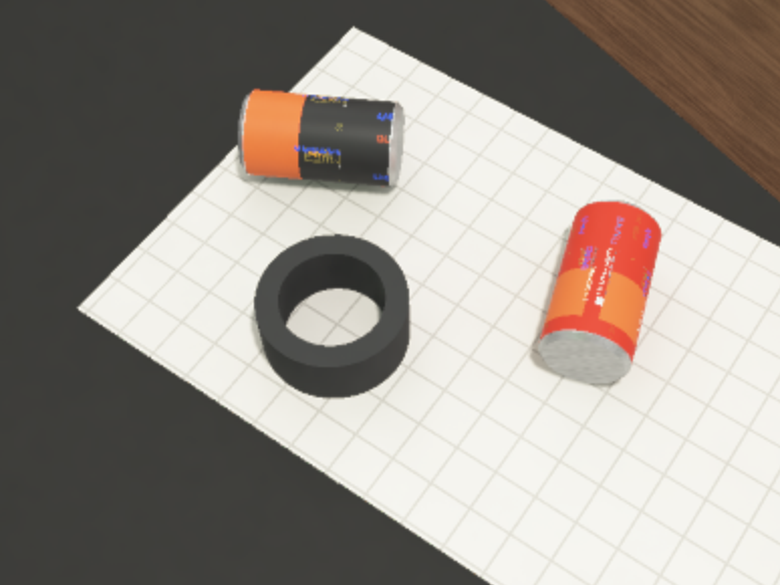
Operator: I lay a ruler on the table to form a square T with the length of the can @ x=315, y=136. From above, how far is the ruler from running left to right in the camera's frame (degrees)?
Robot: 80 degrees
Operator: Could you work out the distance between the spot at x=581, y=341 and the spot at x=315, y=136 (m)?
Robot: 0.260 meters
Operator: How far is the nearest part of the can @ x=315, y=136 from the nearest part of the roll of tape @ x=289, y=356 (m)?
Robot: 0.066 meters
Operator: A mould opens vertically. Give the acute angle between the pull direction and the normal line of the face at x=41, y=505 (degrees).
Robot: 0 degrees
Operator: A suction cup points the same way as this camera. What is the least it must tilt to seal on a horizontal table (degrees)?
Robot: 32 degrees
